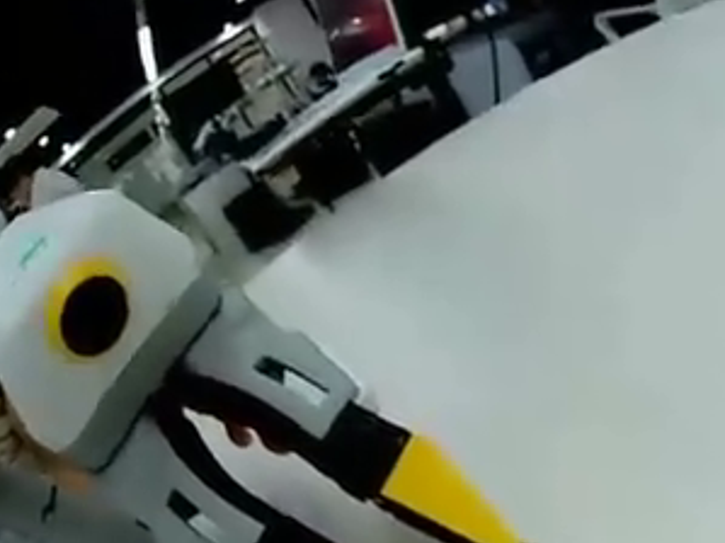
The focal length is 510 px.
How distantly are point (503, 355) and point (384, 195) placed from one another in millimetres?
356

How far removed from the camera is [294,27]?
477.6 cm

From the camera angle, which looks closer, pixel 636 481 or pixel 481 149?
pixel 636 481

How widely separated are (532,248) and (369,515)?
18.5cm

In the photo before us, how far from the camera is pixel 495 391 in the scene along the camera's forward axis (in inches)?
8.53

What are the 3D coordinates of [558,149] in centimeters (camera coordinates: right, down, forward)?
(16.4, -11.0, 41.2)

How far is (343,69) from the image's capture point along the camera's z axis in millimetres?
849

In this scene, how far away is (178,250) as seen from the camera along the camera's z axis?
14.8cm

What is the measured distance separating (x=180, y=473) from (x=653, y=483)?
152 mm

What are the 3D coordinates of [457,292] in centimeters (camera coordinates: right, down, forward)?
(5.7, 1.2, 30.5)

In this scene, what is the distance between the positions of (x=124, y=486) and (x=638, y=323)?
211 mm

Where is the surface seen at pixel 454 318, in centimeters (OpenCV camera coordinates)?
(5.2, 2.7, 28.4)

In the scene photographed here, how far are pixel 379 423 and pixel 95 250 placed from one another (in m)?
0.09

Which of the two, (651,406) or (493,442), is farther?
(493,442)

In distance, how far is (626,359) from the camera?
187 millimetres

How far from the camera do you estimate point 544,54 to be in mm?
1781

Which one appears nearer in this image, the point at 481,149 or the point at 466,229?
the point at 466,229

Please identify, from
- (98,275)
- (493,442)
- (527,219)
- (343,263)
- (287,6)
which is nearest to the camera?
(98,275)

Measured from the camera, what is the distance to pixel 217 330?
0.559 ft

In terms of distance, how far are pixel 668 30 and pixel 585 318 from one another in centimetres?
69.1

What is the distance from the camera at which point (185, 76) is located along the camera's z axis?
186.08 inches

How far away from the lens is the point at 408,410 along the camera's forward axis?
0.791ft

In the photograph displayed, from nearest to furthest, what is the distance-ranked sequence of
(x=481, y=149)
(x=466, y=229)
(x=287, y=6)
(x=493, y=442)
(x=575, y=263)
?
(x=493, y=442) < (x=575, y=263) < (x=466, y=229) < (x=481, y=149) < (x=287, y=6)
